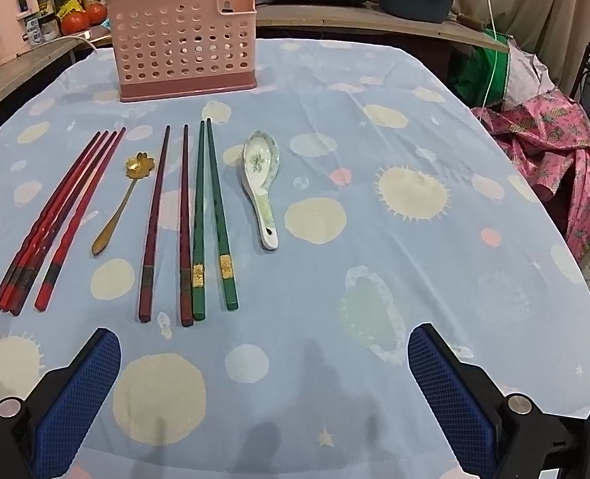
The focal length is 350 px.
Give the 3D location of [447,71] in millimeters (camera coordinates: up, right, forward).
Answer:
(475, 448, 876)

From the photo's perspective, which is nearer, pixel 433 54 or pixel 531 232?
pixel 531 232

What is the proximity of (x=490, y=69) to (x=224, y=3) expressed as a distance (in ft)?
2.666

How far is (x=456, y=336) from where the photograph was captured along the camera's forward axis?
20.3 cm

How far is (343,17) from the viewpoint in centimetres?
71.6

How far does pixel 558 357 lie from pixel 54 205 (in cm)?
42.4

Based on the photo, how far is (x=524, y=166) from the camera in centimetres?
79.0

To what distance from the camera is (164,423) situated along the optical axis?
0.158m

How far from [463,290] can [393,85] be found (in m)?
0.352

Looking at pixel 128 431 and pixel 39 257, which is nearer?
pixel 128 431

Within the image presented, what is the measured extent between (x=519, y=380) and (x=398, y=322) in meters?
0.092

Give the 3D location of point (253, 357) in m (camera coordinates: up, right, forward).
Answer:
(-0.066, -0.023, 0.190)

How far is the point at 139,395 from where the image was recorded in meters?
0.167

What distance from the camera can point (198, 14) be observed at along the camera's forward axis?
351mm

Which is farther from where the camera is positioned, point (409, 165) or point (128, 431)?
point (409, 165)

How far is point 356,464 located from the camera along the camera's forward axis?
150 mm

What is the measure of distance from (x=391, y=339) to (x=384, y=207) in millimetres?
117

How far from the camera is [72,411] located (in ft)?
0.236

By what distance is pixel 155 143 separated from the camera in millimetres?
337

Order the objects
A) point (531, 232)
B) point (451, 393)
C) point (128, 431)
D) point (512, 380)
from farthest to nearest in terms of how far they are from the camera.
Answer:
point (531, 232) → point (512, 380) → point (128, 431) → point (451, 393)

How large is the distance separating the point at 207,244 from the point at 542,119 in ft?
3.244

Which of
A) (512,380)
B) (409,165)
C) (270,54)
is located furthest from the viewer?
(270,54)

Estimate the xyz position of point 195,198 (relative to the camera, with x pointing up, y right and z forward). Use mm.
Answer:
(33, -80, 280)
